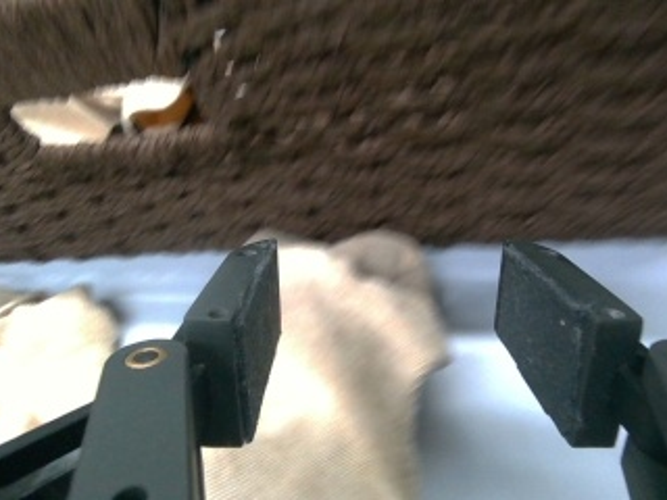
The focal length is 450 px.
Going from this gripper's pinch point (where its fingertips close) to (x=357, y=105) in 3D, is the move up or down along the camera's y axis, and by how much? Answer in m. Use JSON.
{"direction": "up", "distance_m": 0.050}

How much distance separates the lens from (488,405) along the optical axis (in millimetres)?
128

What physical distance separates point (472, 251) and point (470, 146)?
0.04m

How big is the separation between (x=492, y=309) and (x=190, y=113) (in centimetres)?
23.3

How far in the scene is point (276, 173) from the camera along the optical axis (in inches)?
6.61

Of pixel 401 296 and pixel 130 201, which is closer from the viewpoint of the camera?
pixel 401 296

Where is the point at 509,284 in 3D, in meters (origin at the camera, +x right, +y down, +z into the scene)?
(0.037, 0.007, 0.093)

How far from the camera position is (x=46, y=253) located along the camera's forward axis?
0.24 m

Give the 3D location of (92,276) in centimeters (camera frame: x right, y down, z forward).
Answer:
(-11.6, 1.3, 22.4)

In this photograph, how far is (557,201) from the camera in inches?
5.74

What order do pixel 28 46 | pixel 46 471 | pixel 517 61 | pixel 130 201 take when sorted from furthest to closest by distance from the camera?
1. pixel 130 201
2. pixel 28 46
3. pixel 517 61
4. pixel 46 471

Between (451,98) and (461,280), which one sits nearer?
(451,98)

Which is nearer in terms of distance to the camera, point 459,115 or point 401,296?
point 459,115

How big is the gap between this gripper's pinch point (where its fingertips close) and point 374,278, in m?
0.05

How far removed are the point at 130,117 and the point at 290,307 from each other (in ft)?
0.62

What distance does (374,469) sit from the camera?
0.381ft

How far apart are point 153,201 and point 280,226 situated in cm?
5.6

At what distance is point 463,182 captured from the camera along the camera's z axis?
5.90 inches

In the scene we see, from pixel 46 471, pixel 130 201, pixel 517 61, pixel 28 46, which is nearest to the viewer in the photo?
pixel 46 471

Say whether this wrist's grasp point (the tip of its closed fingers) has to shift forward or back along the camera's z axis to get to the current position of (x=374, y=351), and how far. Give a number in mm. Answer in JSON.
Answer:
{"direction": "forward", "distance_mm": 26}

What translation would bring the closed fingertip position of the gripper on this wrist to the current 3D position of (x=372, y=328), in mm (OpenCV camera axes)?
(-1, 18, 32)

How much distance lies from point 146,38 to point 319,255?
0.283ft

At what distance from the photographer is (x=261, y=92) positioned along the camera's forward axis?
0.452 ft

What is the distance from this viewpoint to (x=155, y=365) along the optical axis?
0.218 feet

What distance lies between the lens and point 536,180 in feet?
0.47

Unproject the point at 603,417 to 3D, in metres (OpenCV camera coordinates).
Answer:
(0.043, 0.027, 0.070)
